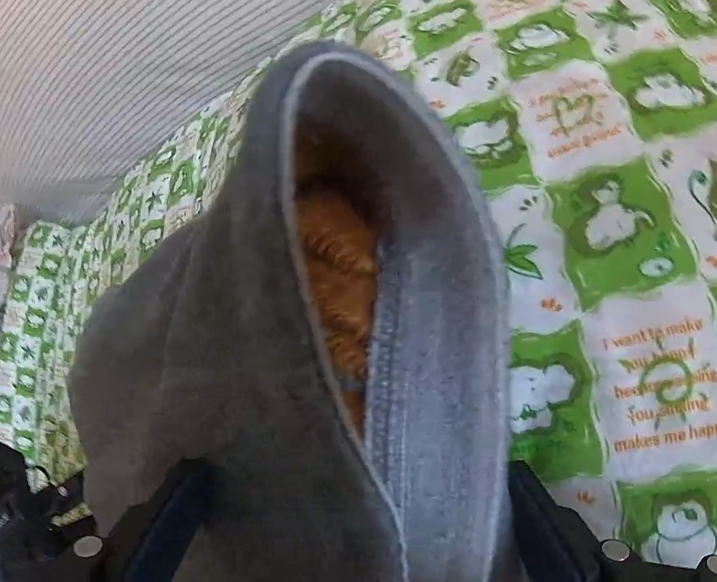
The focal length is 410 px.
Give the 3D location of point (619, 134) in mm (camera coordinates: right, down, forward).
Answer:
(88, -57, 112)

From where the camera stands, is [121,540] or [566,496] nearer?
[121,540]

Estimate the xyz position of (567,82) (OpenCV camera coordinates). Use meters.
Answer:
(0.080, -0.083, 0.130)

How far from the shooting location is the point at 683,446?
3.03 inches

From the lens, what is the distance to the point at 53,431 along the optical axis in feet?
1.412

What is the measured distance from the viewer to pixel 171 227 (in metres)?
0.341

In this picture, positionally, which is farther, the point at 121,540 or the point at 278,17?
the point at 278,17

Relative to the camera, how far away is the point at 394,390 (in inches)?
3.52

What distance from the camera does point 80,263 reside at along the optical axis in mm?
473

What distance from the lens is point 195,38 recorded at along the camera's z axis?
356 millimetres

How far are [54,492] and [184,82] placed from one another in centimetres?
43.3

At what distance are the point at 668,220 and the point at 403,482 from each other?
0.348 ft

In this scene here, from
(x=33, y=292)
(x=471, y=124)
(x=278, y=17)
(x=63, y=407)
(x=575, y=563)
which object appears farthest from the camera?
(x=33, y=292)

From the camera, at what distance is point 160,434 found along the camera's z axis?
0.114 m

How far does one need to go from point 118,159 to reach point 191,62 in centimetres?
20.7

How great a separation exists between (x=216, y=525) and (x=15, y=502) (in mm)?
172

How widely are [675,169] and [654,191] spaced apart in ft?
0.039

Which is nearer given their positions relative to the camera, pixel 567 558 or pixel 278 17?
pixel 567 558

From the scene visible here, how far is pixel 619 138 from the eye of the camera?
11.2 centimetres

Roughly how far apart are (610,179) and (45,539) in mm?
319

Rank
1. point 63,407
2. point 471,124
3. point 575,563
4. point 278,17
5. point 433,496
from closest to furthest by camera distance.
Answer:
point 575,563 < point 433,496 < point 471,124 < point 278,17 < point 63,407

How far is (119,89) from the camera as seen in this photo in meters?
0.399

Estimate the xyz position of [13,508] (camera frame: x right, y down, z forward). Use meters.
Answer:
(-0.200, 0.115, 0.148)
